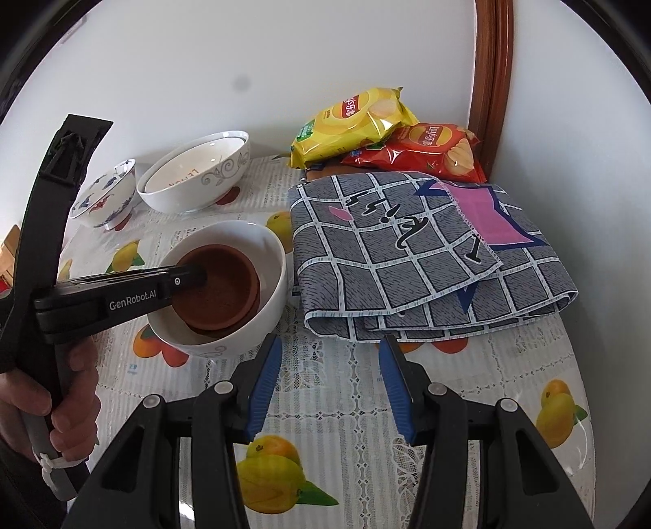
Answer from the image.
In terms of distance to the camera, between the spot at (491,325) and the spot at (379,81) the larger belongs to the spot at (379,81).
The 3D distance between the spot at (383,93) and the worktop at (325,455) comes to 39.6 centimeters.
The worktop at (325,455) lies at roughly 14.3 centimeters from the camera.
